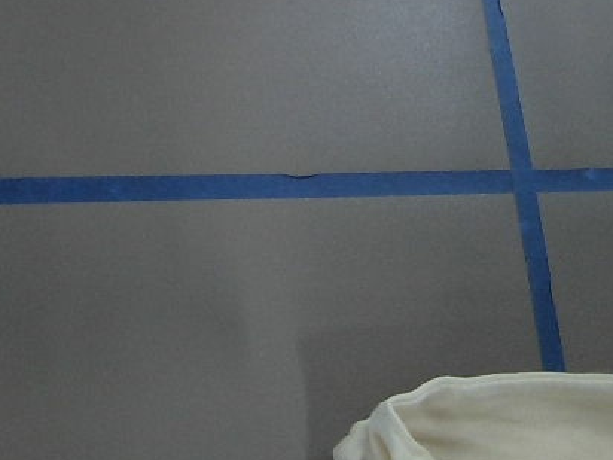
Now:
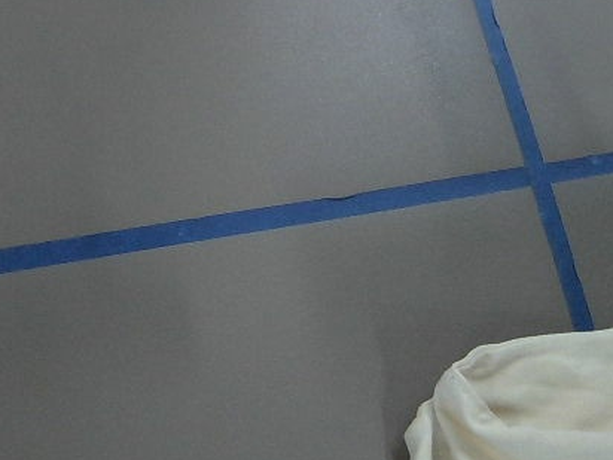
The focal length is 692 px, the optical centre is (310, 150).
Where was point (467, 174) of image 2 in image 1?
[445, 170]
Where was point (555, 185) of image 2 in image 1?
[541, 195]
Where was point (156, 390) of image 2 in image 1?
[57, 360]
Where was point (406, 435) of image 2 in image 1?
[335, 452]
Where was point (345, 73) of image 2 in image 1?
[325, 42]
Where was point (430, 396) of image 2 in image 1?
[366, 417]
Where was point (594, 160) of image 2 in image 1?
[589, 174]
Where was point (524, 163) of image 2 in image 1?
[510, 166]
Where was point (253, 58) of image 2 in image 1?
[225, 12]
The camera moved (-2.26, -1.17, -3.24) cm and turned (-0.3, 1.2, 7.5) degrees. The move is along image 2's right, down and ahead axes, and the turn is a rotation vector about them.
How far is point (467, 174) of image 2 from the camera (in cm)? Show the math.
Same point in image 1: (445, 170)
Lens distortion: small
With the camera's turn undone = (445, 170) rotated by (0.3, -1.2, -7.5) degrees = (431, 150)
Shift in x = 431 − 467 = -36 px
Pixels from centre = 431 − 310 = 121 px
Depth = (focal length × move right − pixels from centre × move ahead) ÷ shift = (692 × (-2.26) − 121 × (-3.24)) ÷ (-36) = (-1563.92 − (-392.04)) ÷ (-36) = -1171.88 ÷ (-36) = 32.6 cm
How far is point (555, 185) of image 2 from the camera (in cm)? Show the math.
Same point in image 1: (541, 195)
Lens distortion: small
With the camera's turn undone = (541, 195) rotated by (0.3, -1.2, -7.5) degrees = (529, 162)
Shift in x = 529 − 555 = -26 px
Pixels from centre = 529 − 310 = 219 px
Depth = (focal length × move right − pixels from centre × move ahead) ÷ shift = (692 × (-2.26) − 219 × (-3.24)) ÷ (-26) = (-1563.92 − (-709.56)) ÷ (-26) = -854.36 ÷ (-26) = 32.9 cm
